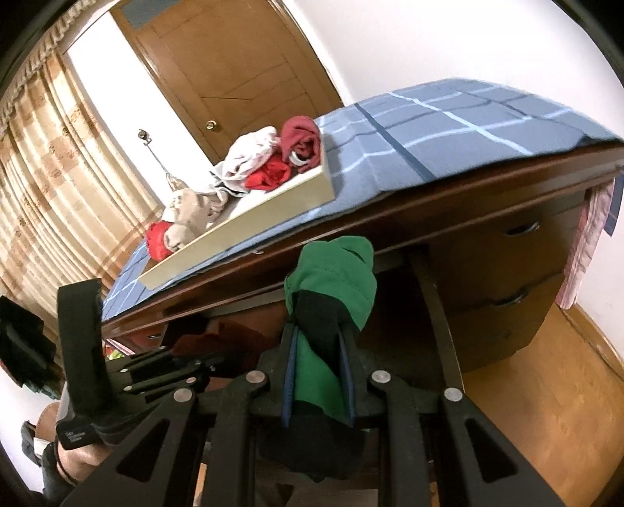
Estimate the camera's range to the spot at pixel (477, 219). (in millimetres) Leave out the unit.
182
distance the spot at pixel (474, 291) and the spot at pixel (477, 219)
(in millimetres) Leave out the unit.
191
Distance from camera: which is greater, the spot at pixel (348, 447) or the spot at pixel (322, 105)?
spot at pixel (322, 105)
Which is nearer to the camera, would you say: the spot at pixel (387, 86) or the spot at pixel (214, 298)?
spot at pixel (214, 298)
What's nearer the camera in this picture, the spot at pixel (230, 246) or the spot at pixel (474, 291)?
spot at pixel (230, 246)
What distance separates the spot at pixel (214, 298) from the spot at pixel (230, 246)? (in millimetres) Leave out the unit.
74
